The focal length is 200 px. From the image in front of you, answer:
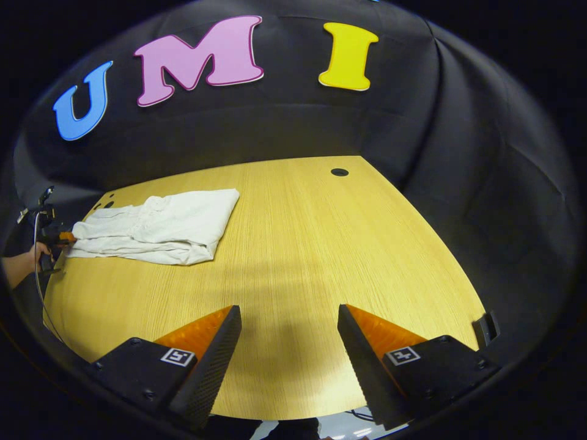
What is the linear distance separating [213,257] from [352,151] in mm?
636

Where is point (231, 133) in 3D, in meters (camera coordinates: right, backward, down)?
(-0.189, -0.537, -0.307)

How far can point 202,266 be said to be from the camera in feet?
1.080

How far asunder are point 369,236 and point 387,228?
0.060 meters

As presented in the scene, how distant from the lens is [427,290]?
267 mm

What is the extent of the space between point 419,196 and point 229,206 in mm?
719

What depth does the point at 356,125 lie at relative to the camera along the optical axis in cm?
58.3

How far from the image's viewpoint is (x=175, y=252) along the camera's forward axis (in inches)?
13.48

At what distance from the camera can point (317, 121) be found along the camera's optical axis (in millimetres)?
556

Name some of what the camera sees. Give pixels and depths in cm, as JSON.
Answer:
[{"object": "trousers", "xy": [161, 226], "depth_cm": 39.9}]

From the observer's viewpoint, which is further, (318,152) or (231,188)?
(318,152)

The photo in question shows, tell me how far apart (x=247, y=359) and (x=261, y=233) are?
27.2cm

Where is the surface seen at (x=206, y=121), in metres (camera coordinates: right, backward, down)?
(-0.252, -0.473, -0.335)

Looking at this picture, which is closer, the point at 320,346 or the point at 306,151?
the point at 320,346

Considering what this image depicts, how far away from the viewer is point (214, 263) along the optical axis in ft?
1.104

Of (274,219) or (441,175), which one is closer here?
(274,219)

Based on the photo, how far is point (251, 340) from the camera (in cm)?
22.3

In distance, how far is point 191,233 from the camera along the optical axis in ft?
1.203
